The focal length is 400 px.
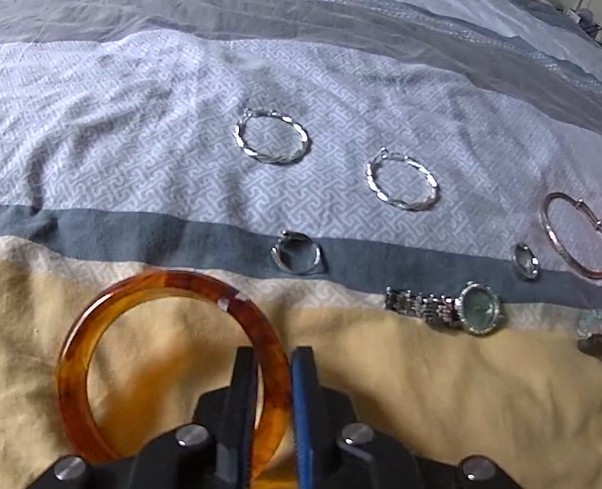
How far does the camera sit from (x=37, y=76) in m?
0.217

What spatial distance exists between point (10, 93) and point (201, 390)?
0.768 ft

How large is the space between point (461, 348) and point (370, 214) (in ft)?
0.243

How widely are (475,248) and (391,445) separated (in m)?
0.139

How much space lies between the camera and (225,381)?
129 mm

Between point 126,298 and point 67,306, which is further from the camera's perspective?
point 67,306

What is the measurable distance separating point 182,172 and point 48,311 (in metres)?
0.090

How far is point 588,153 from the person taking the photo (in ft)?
0.949

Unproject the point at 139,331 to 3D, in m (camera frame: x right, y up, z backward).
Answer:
(-0.059, -0.032, -0.134)

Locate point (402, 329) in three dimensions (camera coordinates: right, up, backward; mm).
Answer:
(40, -34, -152)

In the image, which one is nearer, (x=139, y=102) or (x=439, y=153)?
(x=139, y=102)

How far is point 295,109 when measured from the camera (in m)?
0.226

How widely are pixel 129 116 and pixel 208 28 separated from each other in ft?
0.458

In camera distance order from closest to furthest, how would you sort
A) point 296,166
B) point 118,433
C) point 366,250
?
1. point 118,433
2. point 366,250
3. point 296,166

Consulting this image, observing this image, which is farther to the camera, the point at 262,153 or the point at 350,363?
the point at 262,153

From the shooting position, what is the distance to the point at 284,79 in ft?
0.797

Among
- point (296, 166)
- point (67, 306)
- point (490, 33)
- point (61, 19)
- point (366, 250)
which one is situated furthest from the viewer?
point (490, 33)

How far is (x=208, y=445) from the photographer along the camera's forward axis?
0.235ft

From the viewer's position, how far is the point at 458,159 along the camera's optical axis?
23.1 centimetres

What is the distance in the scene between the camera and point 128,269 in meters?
0.148

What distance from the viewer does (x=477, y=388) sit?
13.9 cm

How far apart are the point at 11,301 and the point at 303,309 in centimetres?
11.8

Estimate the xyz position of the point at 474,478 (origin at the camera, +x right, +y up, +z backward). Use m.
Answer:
(0.034, -0.045, -0.062)
